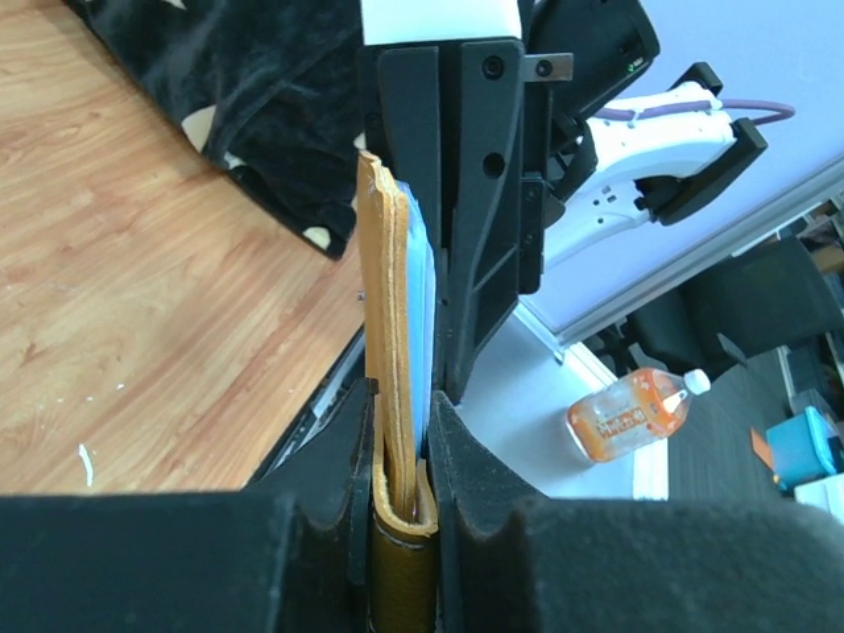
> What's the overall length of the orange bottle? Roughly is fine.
about 8 inches
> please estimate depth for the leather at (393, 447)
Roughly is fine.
about 4 inches
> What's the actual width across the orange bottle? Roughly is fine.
about 4 inches
